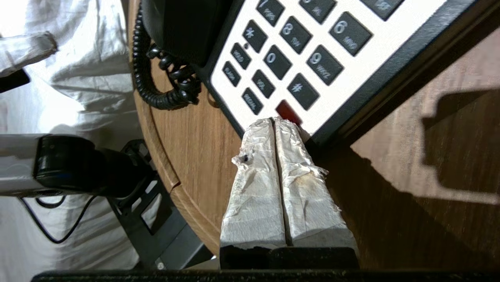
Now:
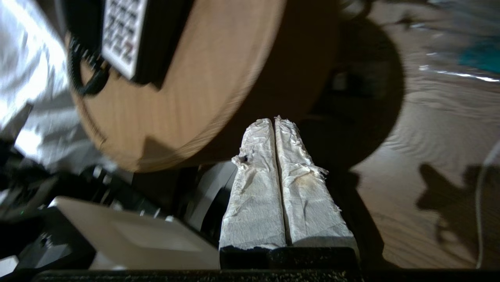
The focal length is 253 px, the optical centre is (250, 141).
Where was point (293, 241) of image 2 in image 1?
on the gripper
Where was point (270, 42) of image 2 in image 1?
out of view
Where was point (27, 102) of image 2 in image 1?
[69, 62]
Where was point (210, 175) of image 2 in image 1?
hidden
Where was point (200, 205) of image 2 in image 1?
hidden
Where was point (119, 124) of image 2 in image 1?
[205, 176]
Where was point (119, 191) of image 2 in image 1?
hidden
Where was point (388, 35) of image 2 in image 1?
out of view
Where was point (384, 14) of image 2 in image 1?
out of view
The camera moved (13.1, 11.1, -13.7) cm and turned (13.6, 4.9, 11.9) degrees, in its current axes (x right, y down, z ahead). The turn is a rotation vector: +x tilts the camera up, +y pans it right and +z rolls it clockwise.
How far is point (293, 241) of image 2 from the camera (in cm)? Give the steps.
In image 1: it moves with the camera, so can't triangulate
Depth ≈ 7.2 cm
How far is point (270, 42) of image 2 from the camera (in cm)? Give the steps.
In image 1: out of view, so can't triangulate
Depth ≈ 21.4 cm
